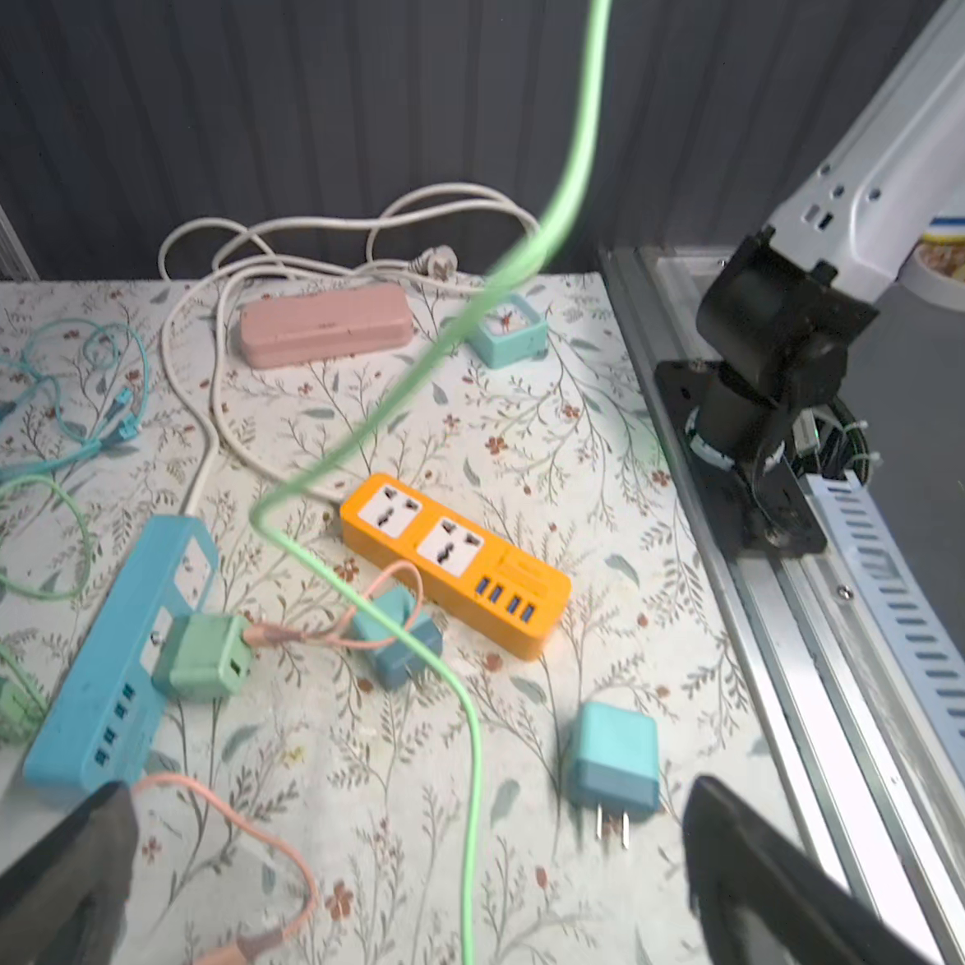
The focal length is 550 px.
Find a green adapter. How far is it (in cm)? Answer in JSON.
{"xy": [205, 658], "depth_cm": 30.6}
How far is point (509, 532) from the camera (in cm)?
40.4
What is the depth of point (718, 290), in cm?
35.9
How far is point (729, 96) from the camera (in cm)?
54.3
